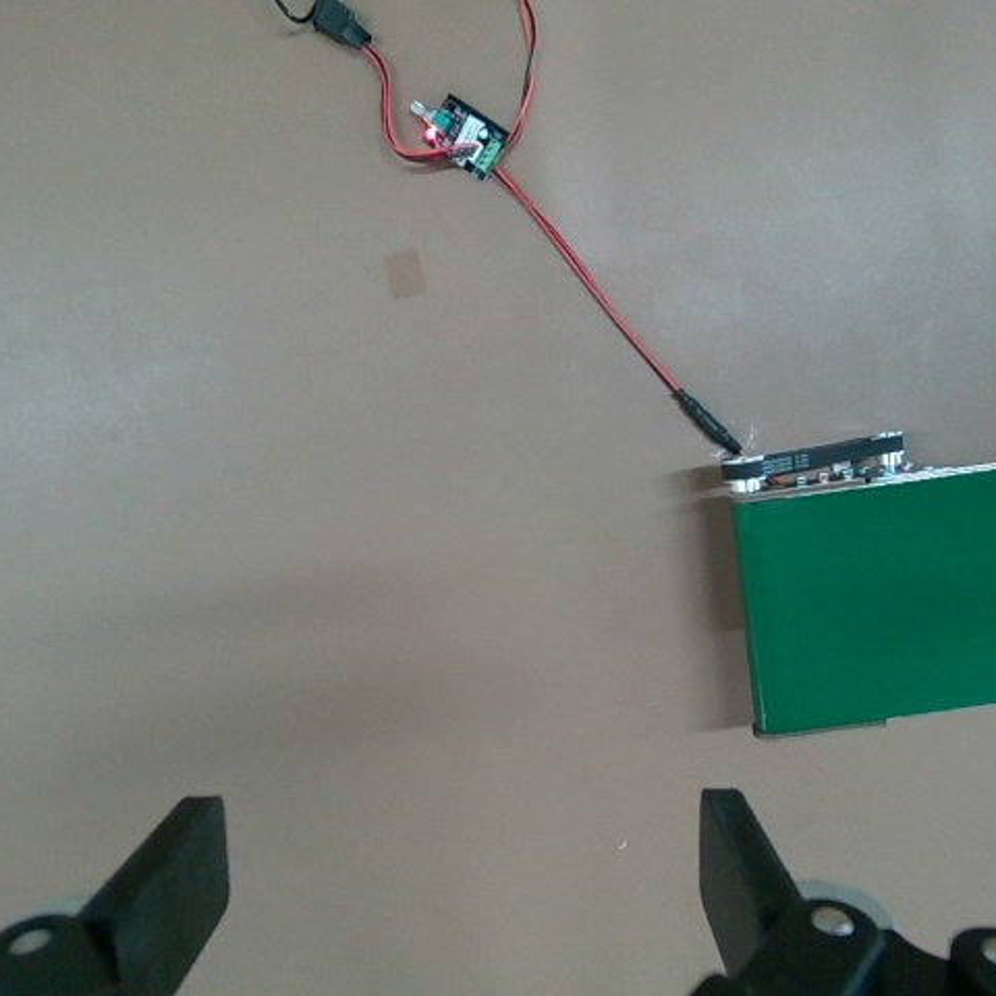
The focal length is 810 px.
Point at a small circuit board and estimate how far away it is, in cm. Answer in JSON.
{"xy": [455, 125], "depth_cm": 52.1}
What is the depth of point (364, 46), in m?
0.522
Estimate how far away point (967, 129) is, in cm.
52.3
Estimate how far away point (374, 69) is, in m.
0.526
